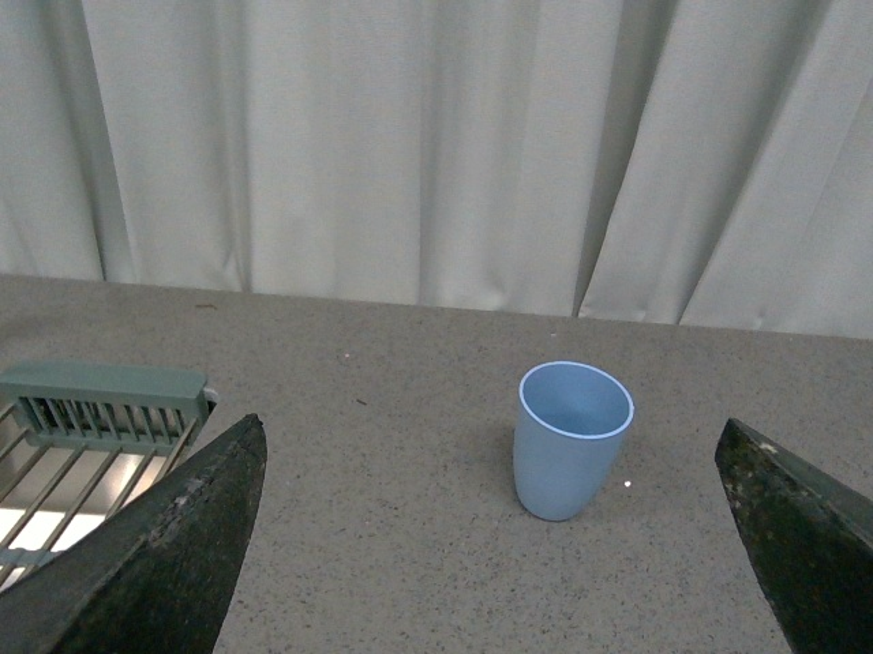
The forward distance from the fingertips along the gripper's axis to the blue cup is 25.5 cm.
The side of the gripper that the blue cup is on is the right.
